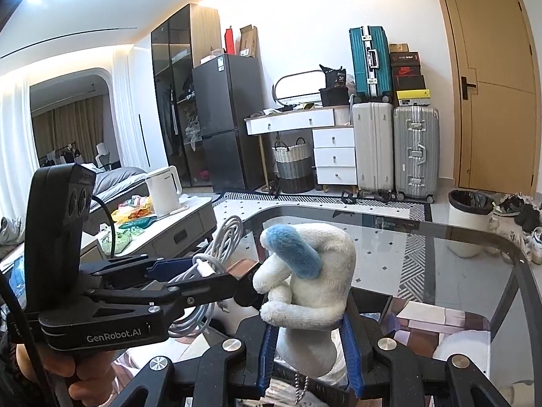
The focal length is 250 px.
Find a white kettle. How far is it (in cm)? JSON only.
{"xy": [165, 189], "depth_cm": 104.9}
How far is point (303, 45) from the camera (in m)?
1.861
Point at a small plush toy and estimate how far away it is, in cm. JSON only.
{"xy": [306, 276], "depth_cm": 9.7}
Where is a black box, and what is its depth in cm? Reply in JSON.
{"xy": [397, 58], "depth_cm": 146.1}
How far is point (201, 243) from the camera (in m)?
1.164
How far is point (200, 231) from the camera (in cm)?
112.2
